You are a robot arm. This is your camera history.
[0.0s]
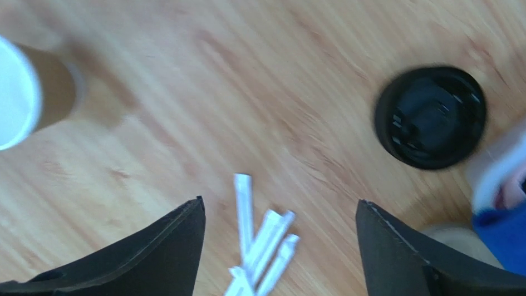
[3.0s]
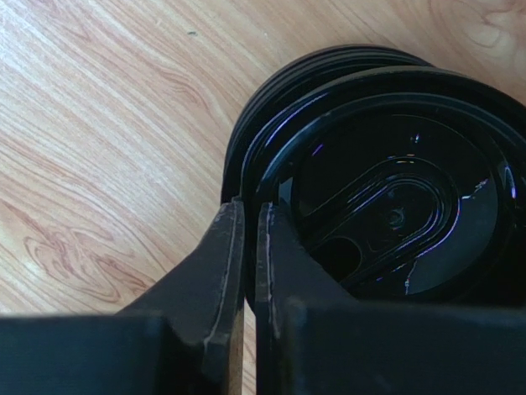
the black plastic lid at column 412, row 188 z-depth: 15.7cm
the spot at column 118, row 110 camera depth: 20.3cm
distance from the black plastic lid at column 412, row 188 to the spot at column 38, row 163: 14.3cm
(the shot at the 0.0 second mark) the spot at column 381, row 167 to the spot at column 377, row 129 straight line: 4.7cm
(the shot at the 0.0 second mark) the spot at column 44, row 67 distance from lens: 30.0cm
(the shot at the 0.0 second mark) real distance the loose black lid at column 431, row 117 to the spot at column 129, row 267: 30.7cm
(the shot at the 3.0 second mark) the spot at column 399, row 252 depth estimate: 16.3cm
